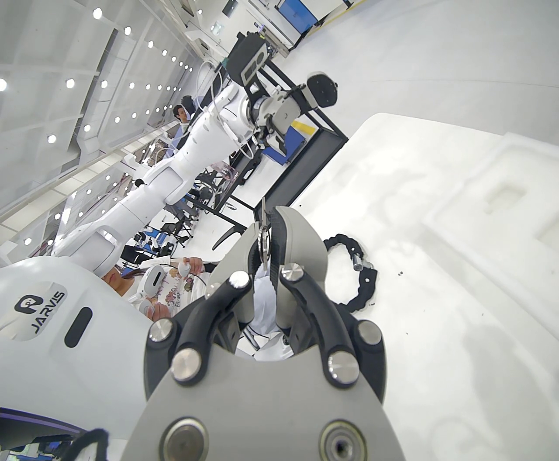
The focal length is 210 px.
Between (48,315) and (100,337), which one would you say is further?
(100,337)

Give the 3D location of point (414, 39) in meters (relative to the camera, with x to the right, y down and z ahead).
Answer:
(1.183, -1.484, 1.565)

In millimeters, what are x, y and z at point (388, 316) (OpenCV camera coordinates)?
(216, 176, 371)

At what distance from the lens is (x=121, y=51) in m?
3.32

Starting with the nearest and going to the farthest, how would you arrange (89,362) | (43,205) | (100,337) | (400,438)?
(400,438)
(89,362)
(100,337)
(43,205)

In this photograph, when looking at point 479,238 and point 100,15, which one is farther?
point 100,15

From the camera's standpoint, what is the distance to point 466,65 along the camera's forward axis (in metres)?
1.09

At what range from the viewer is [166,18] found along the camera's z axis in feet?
12.40

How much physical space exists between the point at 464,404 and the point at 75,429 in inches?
21.48

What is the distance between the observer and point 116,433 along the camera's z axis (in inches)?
11.98

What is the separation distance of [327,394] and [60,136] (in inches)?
191.89

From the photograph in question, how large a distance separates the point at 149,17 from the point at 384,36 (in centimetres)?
398.7

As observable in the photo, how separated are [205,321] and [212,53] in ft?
20.91

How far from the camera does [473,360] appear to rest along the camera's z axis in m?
0.25

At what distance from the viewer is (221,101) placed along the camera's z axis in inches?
17.50

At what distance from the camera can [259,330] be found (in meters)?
0.83

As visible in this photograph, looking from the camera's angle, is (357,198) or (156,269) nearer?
(357,198)

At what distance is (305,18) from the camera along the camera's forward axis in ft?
12.02

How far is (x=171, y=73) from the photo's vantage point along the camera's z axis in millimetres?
4762

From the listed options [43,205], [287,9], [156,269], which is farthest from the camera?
[287,9]

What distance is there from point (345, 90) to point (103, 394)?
103.73 inches

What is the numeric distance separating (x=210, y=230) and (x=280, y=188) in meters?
2.19

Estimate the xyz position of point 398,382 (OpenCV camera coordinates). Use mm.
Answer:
(204, 258, 310)
